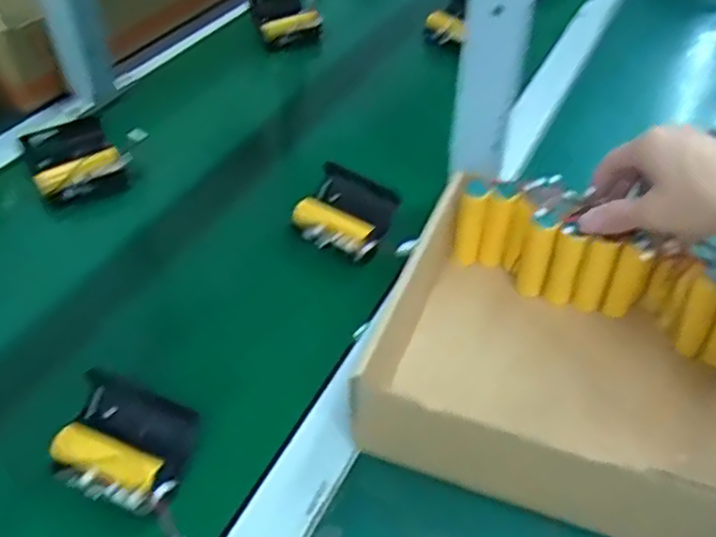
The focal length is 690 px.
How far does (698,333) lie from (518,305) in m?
0.128

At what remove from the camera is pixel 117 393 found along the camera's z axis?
444 millimetres

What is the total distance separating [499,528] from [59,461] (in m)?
0.269

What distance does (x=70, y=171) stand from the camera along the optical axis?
63.0 cm

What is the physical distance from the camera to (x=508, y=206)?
532 mm

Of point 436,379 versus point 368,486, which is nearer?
point 368,486

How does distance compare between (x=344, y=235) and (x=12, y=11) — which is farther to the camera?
(x=12, y=11)

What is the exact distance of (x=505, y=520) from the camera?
417mm

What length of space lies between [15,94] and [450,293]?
516 mm

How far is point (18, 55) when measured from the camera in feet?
2.292

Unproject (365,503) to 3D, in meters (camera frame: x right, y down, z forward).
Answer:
(0.004, 0.144, 0.421)

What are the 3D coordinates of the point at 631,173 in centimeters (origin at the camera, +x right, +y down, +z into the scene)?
(18.2, -6.3, 45.9)

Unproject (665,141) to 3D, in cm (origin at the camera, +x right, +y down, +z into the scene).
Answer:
(19.1, -7.9, 42.8)

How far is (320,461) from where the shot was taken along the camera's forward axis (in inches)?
17.22

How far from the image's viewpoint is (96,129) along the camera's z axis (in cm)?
65.9

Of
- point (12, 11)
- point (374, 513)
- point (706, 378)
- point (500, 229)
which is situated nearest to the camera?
point (374, 513)

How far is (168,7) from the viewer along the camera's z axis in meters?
1.028

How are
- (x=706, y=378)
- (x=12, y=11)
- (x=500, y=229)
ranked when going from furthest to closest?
(x=12, y=11) > (x=500, y=229) > (x=706, y=378)

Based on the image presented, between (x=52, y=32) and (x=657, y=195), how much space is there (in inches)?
23.82

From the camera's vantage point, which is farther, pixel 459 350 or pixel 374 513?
pixel 459 350

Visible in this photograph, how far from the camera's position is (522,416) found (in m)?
0.512

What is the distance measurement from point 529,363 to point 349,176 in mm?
219

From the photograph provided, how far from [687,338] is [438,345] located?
18.1cm
